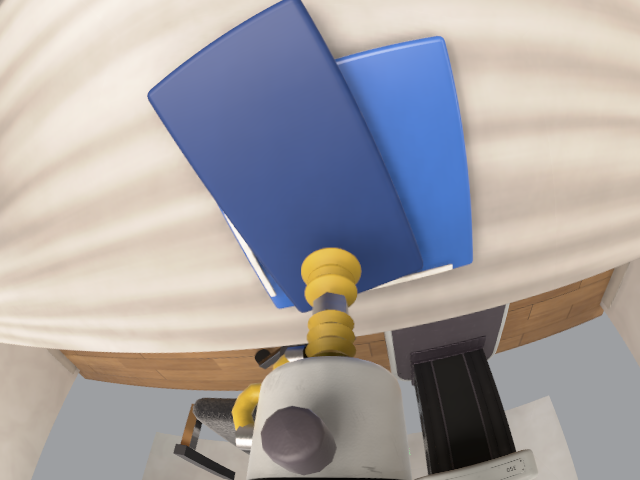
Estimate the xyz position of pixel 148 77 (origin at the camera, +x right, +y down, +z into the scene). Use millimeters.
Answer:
(-87, -82, 119)

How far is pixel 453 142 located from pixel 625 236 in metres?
0.202

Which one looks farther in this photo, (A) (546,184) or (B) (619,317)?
(B) (619,317)

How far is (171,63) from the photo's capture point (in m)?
0.116

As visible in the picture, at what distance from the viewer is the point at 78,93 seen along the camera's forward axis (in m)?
0.119

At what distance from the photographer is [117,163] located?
145mm

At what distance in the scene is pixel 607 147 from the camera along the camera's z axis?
0.406 ft

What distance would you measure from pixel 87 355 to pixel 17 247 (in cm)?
244.1

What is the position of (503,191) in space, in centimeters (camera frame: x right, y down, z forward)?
(10.5, -2.8, 14.8)

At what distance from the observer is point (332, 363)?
0.216ft

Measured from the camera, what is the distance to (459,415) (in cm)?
84.6

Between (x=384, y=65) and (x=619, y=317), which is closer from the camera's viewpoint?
(x=384, y=65)

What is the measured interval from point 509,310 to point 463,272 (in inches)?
57.20

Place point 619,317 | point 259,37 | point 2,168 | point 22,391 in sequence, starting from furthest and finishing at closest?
1. point 22,391
2. point 619,317
3. point 2,168
4. point 259,37

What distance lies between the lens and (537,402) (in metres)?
2.000

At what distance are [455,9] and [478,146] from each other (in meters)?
0.070

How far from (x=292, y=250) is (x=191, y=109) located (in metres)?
0.084

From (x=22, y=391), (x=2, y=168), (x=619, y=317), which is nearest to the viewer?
(x=2, y=168)

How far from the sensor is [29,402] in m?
1.353

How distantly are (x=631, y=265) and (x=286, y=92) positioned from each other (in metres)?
1.914

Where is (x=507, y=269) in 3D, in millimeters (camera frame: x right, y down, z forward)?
(130, 20, 180)

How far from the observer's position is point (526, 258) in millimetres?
174
